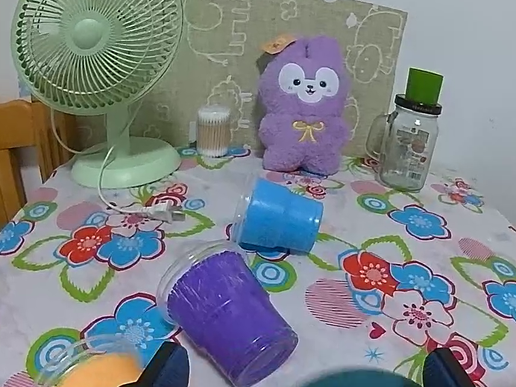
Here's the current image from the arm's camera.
closest to lens, the blue cup located at (274, 218) or the purple cup located at (210, 295): The purple cup
the blue cup located at (274, 218) grip opening: 3 inches
depth at the green fan located at (96, 28): 12 inches
